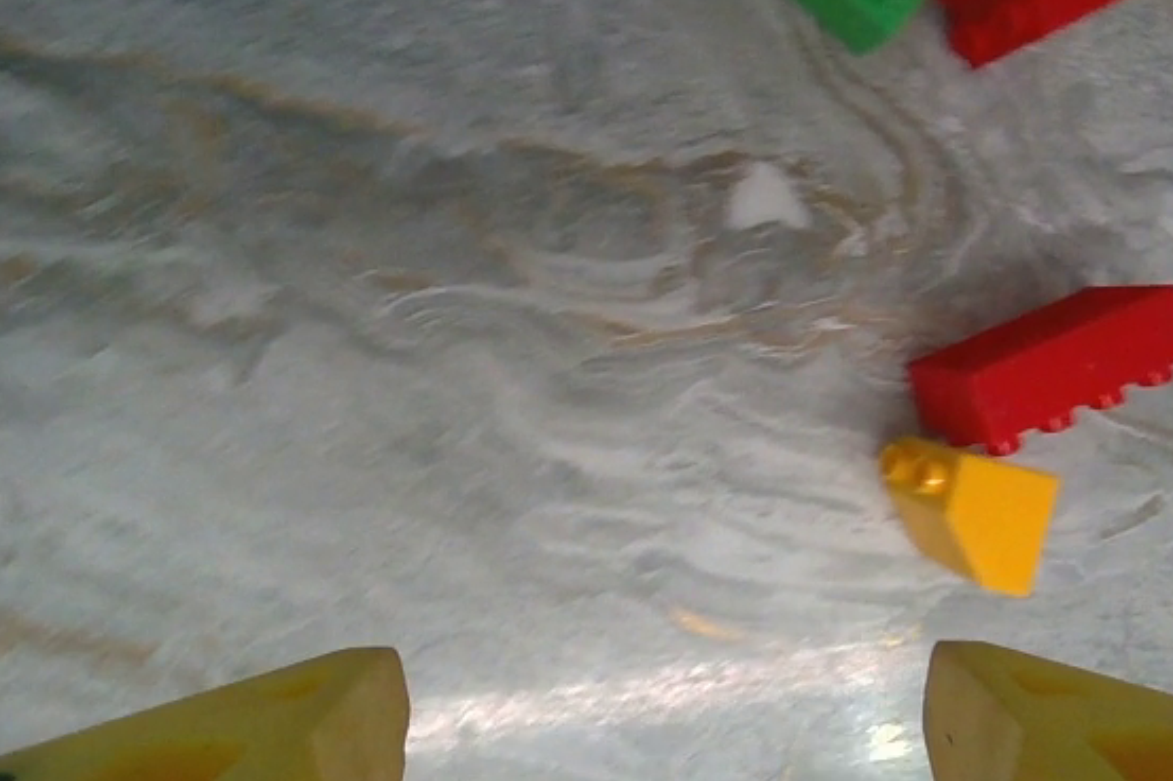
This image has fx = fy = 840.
Hey, how wide's the orange wedge at pixel (976, 514), in centimetres? Leave out the unit.
3.9
At what distance from the camera does the orange wedge at pixel (976, 514) appear, in centimetres? Leave out the unit.
20.1
what depth is the red brick at pixel (1048, 363) at
(Unit: centimetres) Leave out the unit.
20.1
